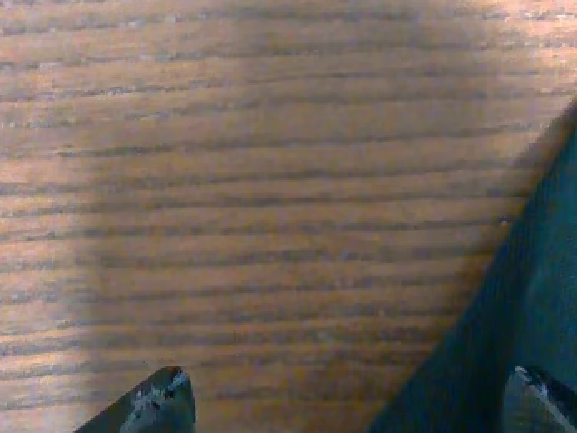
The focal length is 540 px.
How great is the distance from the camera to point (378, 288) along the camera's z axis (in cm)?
10.6

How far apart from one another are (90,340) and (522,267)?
86 mm

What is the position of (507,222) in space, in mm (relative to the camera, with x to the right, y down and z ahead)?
(45, 1, 105)

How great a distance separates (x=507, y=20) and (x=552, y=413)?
0.252 ft

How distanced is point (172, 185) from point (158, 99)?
0.02 meters

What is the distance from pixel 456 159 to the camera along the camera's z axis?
0.349ft

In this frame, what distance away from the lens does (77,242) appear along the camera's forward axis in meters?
0.11

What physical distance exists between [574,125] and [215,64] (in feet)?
0.24

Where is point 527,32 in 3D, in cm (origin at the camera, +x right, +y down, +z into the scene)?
(5.0, -3.8, 10.7)

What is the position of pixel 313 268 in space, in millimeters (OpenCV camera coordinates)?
(5, 10, 107)

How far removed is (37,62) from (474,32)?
0.09 meters

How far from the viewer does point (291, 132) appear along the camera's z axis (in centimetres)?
10.8

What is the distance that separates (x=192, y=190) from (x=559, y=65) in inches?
3.13

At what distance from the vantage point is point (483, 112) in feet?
0.35

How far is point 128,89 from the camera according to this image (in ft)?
0.36

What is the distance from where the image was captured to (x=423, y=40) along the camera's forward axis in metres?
0.11

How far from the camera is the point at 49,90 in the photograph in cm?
11.1

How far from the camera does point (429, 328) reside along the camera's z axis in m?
0.11
